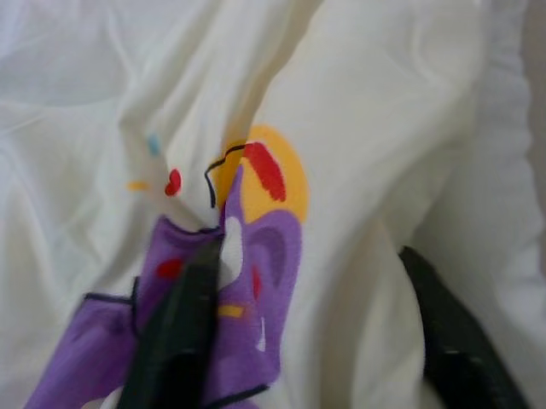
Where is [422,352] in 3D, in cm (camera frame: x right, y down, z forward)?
(2.8, 2.8, 6.5)

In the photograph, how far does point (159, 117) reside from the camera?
0.117m

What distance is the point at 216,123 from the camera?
0.100 m

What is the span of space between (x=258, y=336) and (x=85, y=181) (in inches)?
3.41

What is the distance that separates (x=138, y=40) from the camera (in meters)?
0.144

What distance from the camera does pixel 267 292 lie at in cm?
6.9

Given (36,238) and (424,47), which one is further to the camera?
(36,238)

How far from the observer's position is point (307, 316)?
0.062 m

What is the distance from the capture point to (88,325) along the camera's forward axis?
0.290 feet

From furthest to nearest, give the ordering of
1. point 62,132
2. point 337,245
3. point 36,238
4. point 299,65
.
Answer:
point 62,132, point 36,238, point 299,65, point 337,245

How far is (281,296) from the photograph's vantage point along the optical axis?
6.6 centimetres

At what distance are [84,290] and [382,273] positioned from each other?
8.3cm

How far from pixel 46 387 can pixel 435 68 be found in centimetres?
11.2

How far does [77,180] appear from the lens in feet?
0.393

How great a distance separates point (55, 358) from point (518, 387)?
0.101m

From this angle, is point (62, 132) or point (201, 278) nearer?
point (201, 278)

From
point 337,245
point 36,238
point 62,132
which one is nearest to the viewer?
point 337,245

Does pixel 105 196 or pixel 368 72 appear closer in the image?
pixel 368 72

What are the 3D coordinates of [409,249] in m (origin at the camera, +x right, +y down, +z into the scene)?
(0.033, 0.012, 0.083)

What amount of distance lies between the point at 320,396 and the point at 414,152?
0.153 ft

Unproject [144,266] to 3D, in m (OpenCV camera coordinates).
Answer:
(-0.035, 0.018, 0.095)

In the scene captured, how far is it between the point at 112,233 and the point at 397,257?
0.266ft

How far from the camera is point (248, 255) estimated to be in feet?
0.254
